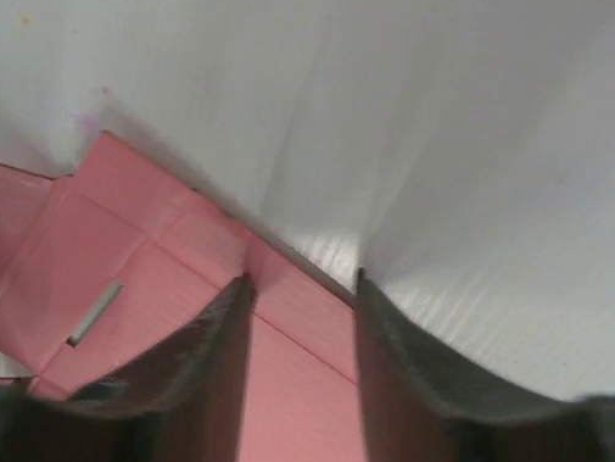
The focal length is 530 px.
### Could you estimate how far the point at x=345, y=430 is from the camera?
1: 32.5 cm
2: 18.3 cm
3: 57.6 cm
4: 10.3 cm
2

### How much distance separates the camera from the point at x=316, y=202?
1: 14.2 cm
2: 20.5 cm
1

### From the camera's point of view, which is nearer: the point at x=197, y=426 or the point at x=451, y=1?
1: the point at x=451, y=1
2: the point at x=197, y=426
2

### From the camera, how far is the point at x=309, y=267?
1: 15.3 cm
2: 9.6 cm
3: 24.2 cm
4: 6.1 cm
1

### Depth to the point at x=294, y=374, please.
1: 11.0 cm
2: 17.2 cm
3: 7.0 cm
2

### Camera-to-point at x=16, y=337 range?
1: 17.8 cm
2: 10.6 cm
3: 30.0 cm
1

